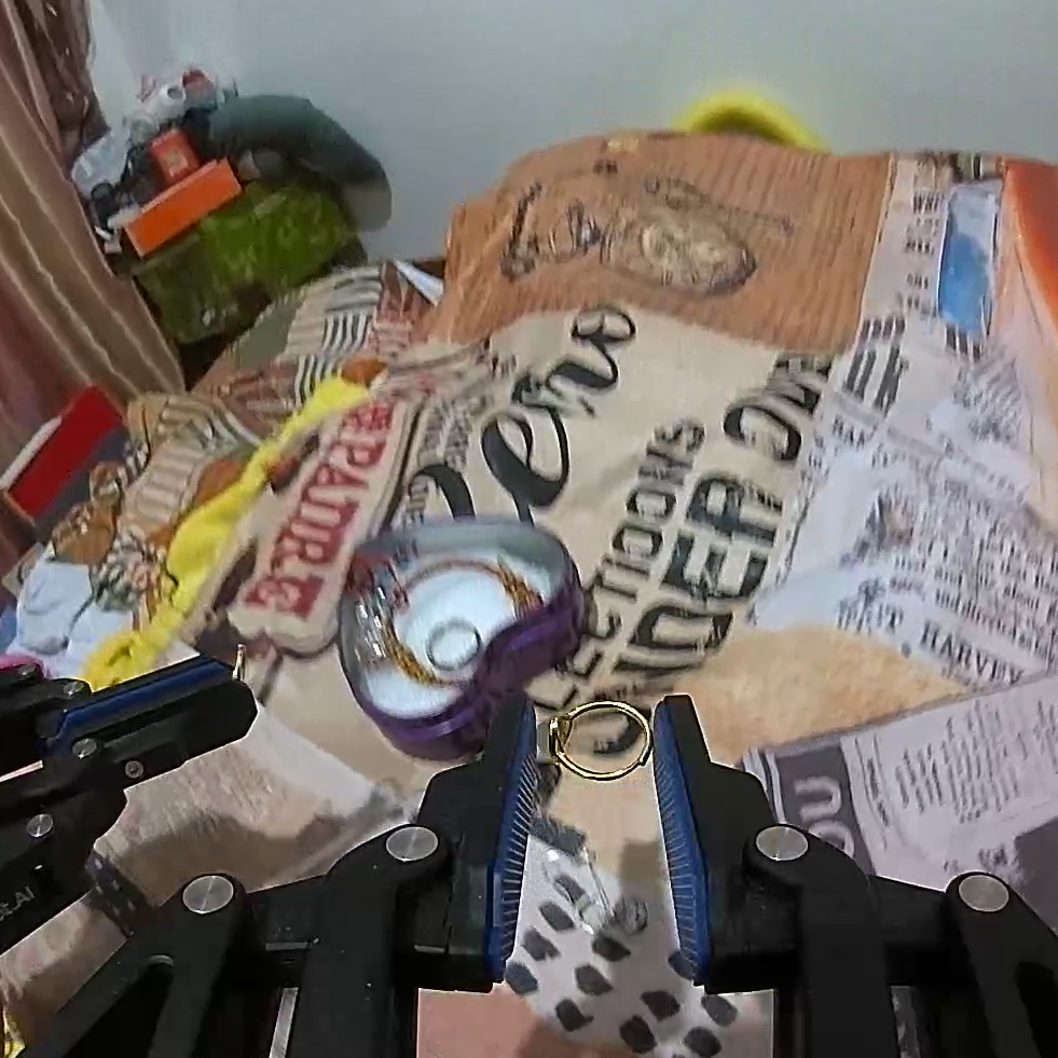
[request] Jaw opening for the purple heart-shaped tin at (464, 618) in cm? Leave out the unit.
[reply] 10.2
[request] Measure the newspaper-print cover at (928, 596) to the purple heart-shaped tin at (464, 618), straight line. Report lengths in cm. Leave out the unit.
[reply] 18.1
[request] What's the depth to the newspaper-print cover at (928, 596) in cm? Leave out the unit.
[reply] 22.6
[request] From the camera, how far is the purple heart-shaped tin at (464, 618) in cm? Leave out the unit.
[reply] 26.3
